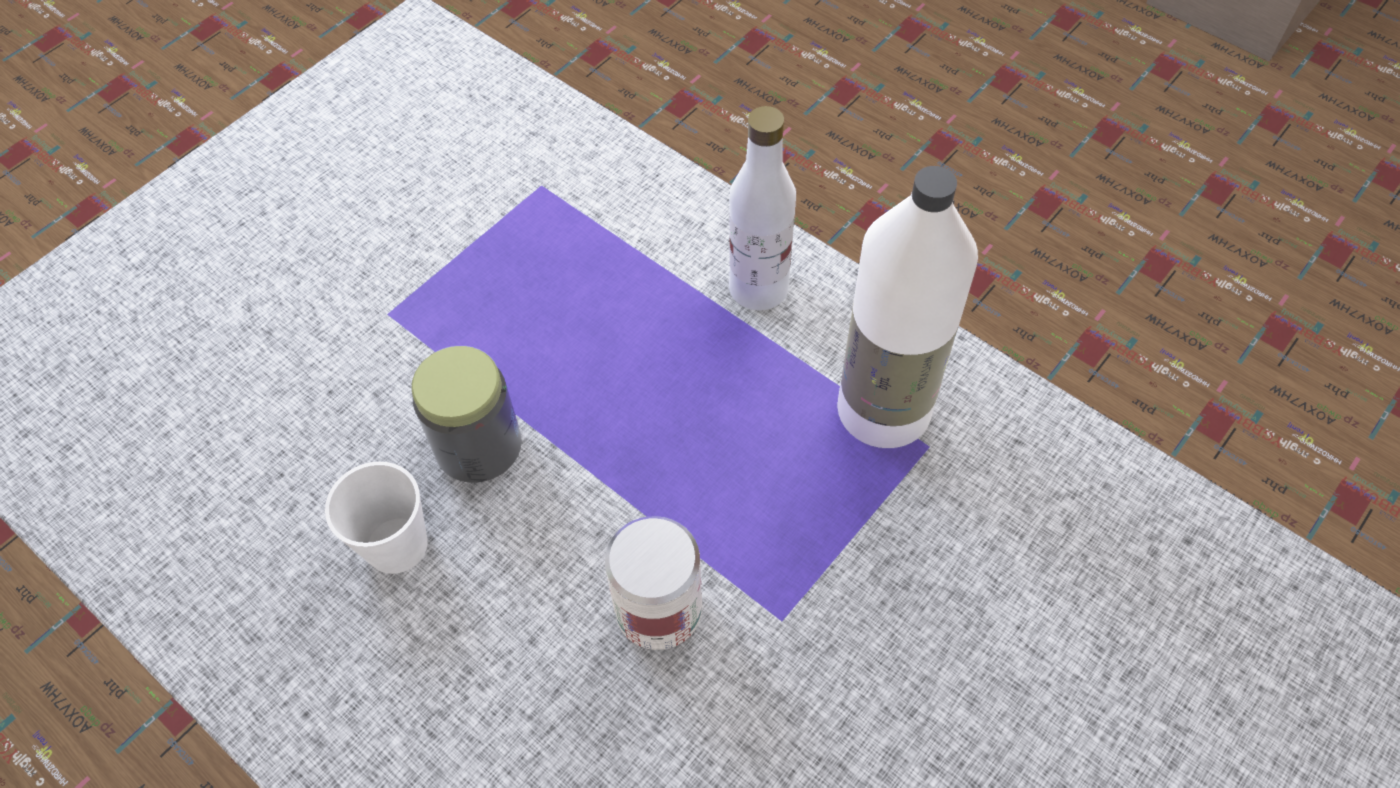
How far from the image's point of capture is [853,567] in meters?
1.007

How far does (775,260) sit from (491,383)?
294 mm

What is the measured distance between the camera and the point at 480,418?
0.974m

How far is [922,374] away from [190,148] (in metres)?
1.886

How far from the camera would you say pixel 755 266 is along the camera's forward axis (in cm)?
109.3

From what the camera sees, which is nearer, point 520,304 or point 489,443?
point 489,443

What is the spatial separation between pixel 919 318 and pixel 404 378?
19.96 inches

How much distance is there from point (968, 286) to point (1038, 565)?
10.69 inches

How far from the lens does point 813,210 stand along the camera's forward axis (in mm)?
2220

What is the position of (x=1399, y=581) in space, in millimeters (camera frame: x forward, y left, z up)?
(1806, -1087, -291)

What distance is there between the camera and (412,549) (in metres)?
0.984

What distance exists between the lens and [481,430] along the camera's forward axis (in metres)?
0.982

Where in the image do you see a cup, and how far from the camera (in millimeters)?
[379,515], 1023 millimeters

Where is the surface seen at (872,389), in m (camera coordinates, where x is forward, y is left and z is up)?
(0.994, -0.148, 0.004)

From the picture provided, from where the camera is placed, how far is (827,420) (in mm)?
1084

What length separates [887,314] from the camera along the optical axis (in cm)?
90.1

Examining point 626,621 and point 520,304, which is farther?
point 520,304

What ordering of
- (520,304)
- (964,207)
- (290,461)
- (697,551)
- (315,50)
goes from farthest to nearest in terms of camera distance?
(315,50) → (964,207) → (520,304) → (290,461) → (697,551)
